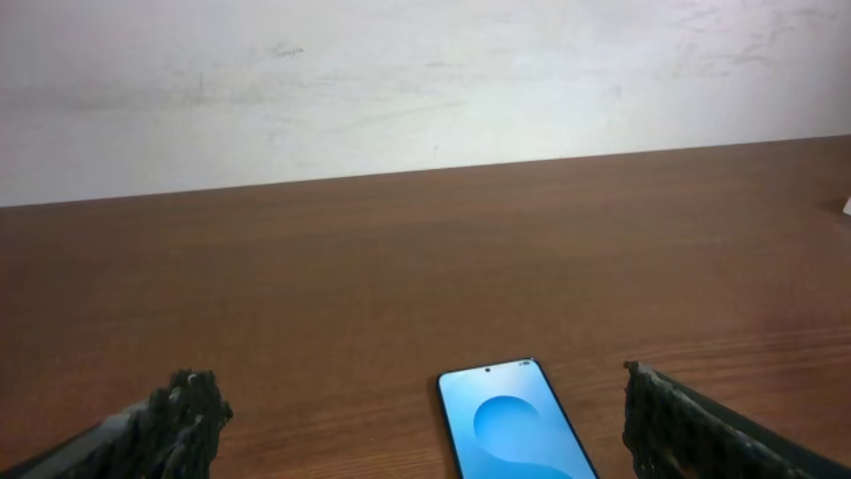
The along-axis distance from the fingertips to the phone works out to 114 millimeters.
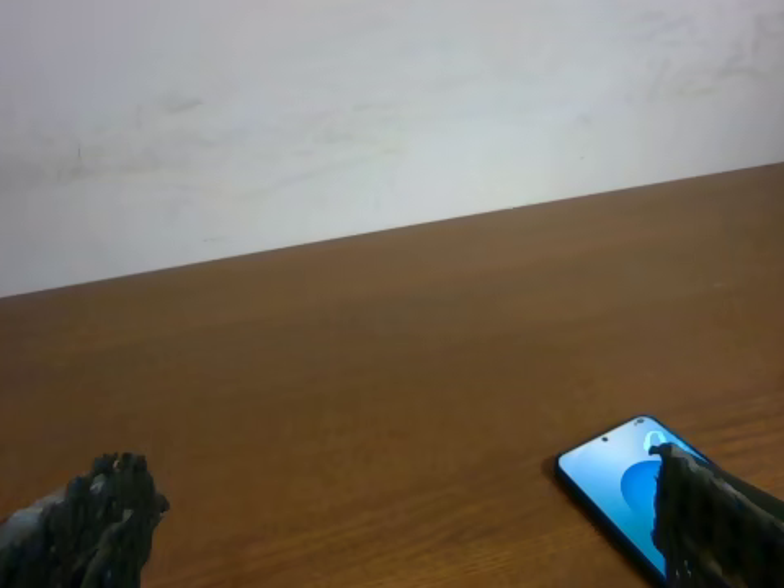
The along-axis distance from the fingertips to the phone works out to 154 millimeters.
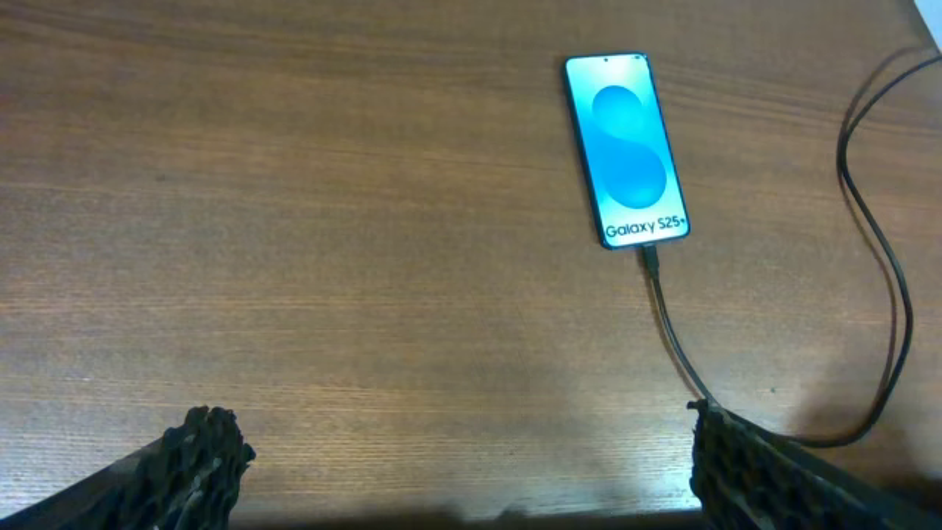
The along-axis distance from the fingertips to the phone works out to 298 millimeters.
